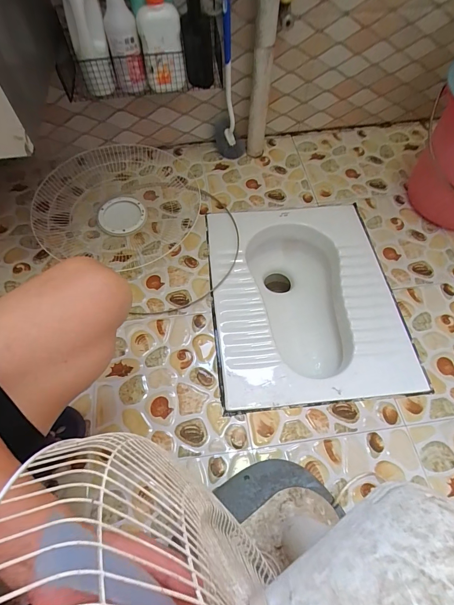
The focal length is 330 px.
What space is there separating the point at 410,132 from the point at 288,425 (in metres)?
0.988

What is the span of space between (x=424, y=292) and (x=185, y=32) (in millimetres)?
756

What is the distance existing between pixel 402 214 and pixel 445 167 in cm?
16.2

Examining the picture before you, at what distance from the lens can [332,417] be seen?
65.2cm

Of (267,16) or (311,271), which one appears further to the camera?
(311,271)

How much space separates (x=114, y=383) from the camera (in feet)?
2.230

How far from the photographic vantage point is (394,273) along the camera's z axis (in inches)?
32.42

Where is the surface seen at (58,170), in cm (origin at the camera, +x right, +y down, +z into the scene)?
(-45.2, -35.4, 88.1)

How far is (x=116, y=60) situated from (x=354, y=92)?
2.205ft

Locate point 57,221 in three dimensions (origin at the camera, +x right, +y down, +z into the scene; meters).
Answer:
(-0.450, -0.215, 0.872)

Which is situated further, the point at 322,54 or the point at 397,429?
the point at 322,54

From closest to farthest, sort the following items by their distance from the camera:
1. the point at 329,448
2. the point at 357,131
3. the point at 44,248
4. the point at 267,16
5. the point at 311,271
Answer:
the point at 329,448 < the point at 267,16 < the point at 44,248 < the point at 311,271 < the point at 357,131

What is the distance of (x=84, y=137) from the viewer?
3.046ft

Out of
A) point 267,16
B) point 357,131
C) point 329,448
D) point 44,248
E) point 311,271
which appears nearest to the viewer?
point 329,448

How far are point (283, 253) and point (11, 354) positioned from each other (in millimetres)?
743

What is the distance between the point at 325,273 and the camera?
2.925ft

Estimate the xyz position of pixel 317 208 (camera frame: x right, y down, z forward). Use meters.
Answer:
(0.246, -0.258, 0.921)

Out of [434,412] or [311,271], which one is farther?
[311,271]

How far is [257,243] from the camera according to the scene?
918mm

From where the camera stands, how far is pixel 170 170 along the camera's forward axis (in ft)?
3.121

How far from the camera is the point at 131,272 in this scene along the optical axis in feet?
2.671

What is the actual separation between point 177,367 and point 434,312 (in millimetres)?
590

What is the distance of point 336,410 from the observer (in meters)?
0.659
